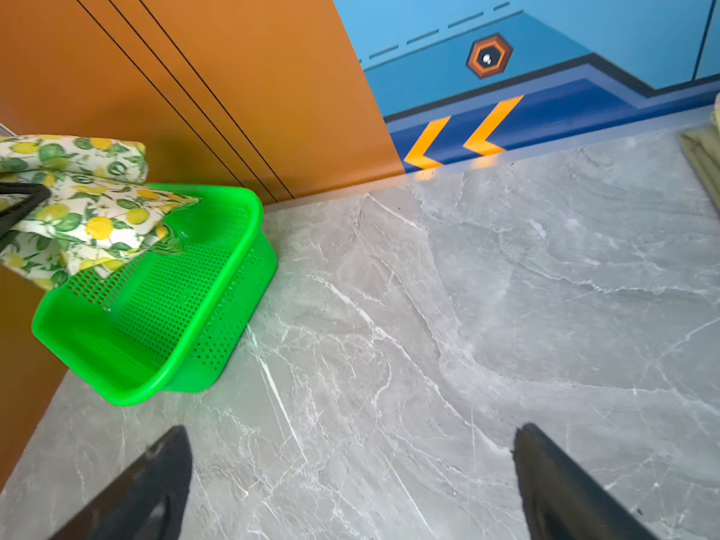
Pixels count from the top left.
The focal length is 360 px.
[request] How much lateral travel brings the tool tip in line with the cloth at x=95, y=225?
A) left by 24.7 cm
B) right by 24.7 cm
[reply] A) left by 24.7 cm
[request] Along the approach axis only, how far from the fingertips to the cloth at x=95, y=225?
A) 26.1 cm
B) 138.2 cm
C) 45.4 cm
D) 79.2 cm
[reply] A) 26.1 cm
